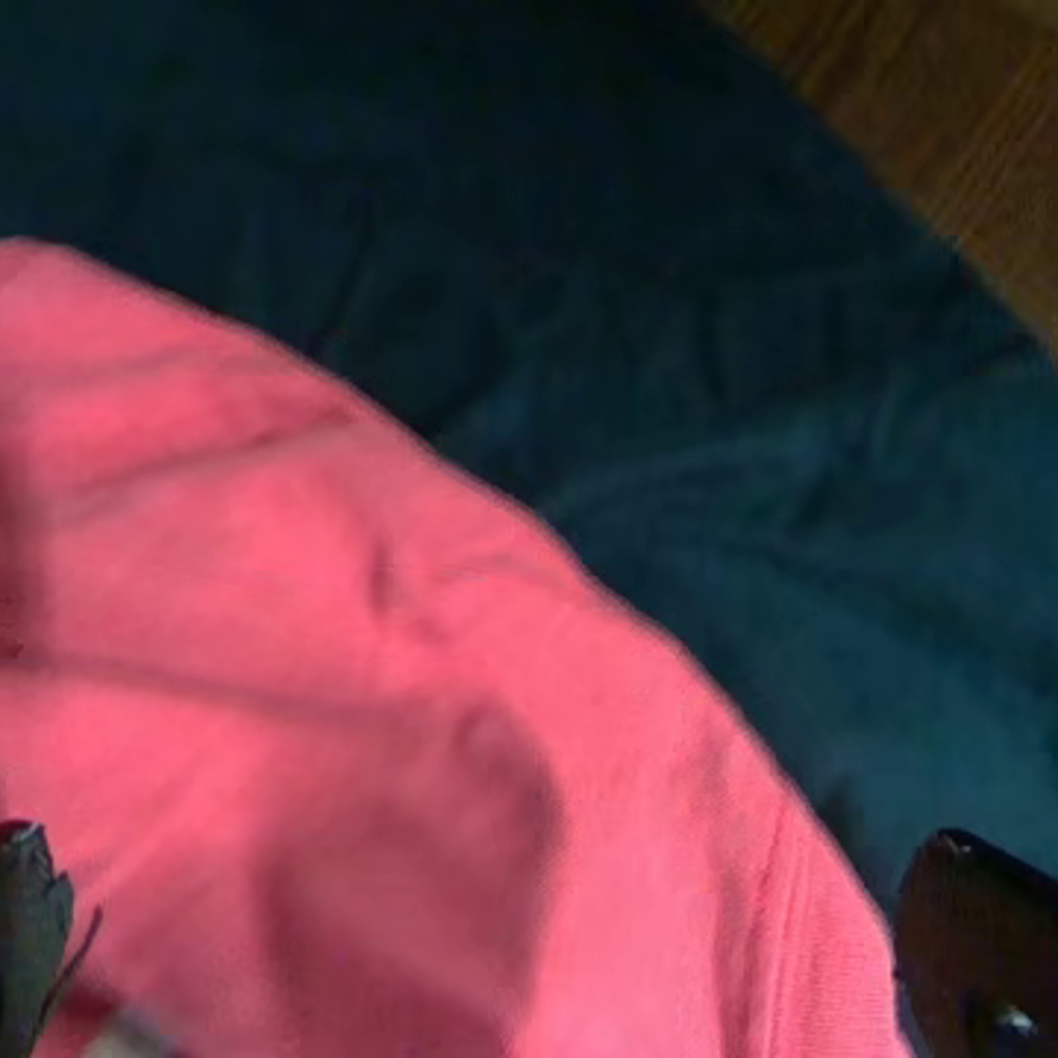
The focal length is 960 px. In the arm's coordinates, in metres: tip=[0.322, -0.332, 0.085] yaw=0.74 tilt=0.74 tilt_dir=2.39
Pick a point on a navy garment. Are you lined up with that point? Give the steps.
Navy garment: pixel (509, 195)
Where the gripper would land if lowered straight down: (509, 860)
Error right in the image: about 0.000 m
Error up in the image: about 0.133 m
Image right, in the arm's axes = (cos(yaw), sin(yaw)) = (cos(0.74), sin(0.74)) = (0.738, 0.674)
Image up, in the arm's axes = (-sin(yaw), cos(yaw)) = (-0.674, 0.738)
Move = error right * image right + error up * image up = 0.000 * (0.738, 0.674) + 0.133 * (-0.674, 0.738) = (-0.090, 0.098) m
Target = tip + move = (0.322, -0.332) + (-0.090, 0.098) = (0.232, -0.234) m
Length of the move = sqrt((-0.090)^2 + 0.098^2) = 0.133 m
Lined up (within 0.02 m)? 0.133 >= 0.02, so no
